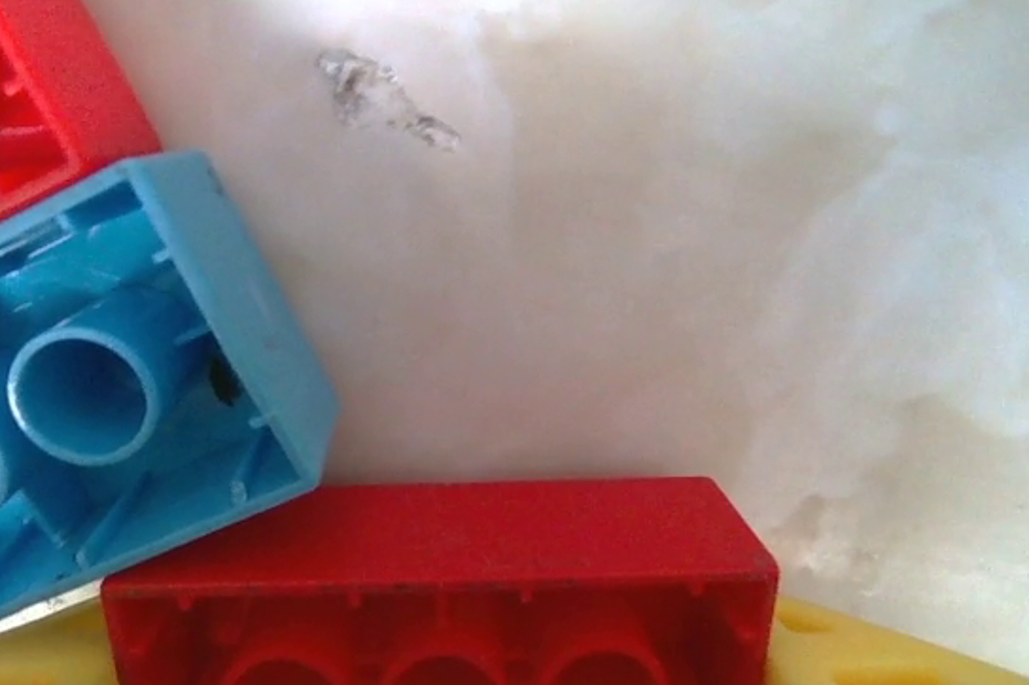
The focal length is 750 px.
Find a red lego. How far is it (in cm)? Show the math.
Pixel: (543, 636)
Edge pixels: (110, 635), (768, 635)
Apparent span = 768 − 110 = 658 px
Real span ≈ 6.3 cm
Distance from the camera = focal length × real span ÷ apparent span = 750 × 6.3 ÷ 658 = 7.2 cm
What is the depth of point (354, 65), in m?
0.078
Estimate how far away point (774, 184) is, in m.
0.083
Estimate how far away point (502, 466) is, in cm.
9.2
